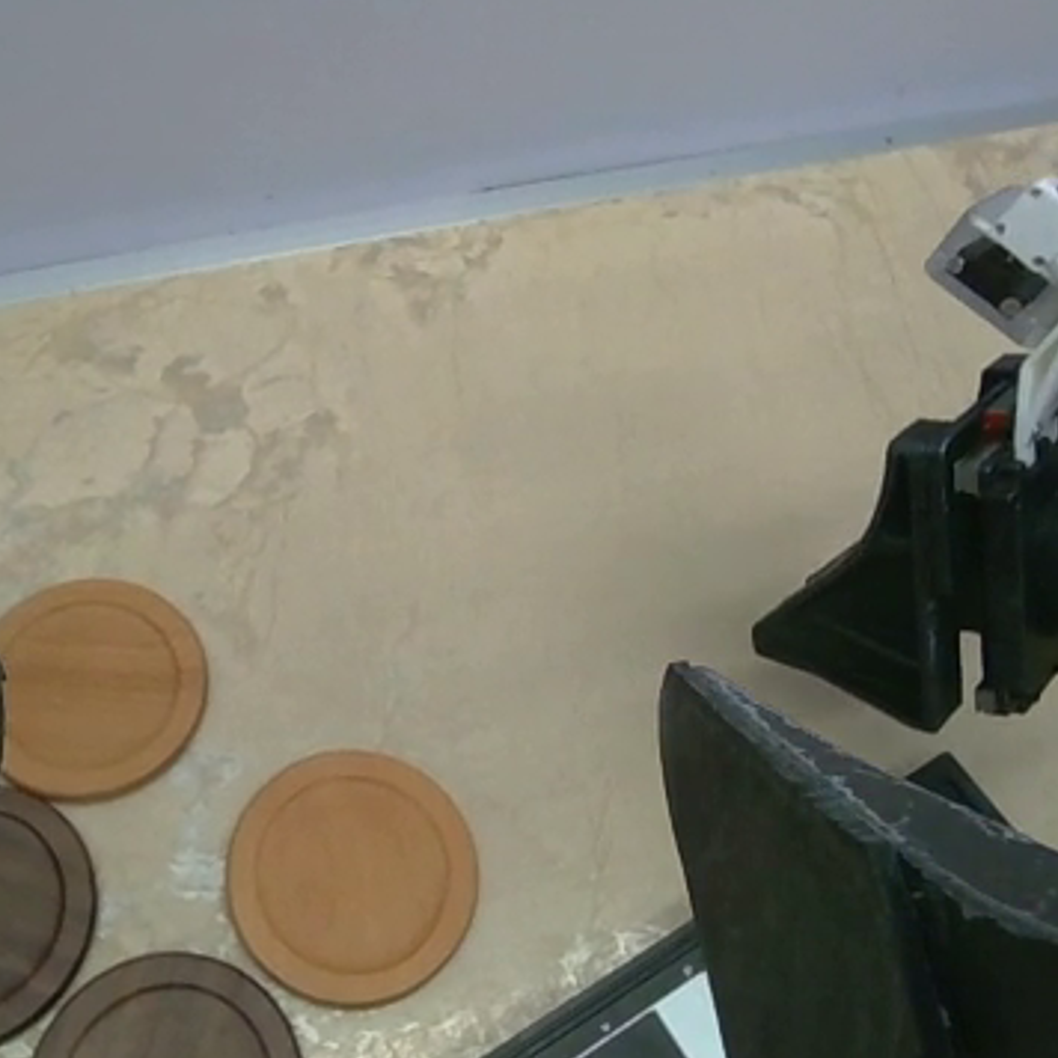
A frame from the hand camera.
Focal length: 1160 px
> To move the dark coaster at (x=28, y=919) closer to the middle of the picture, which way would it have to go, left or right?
right
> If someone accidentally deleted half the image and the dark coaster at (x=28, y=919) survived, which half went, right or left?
right
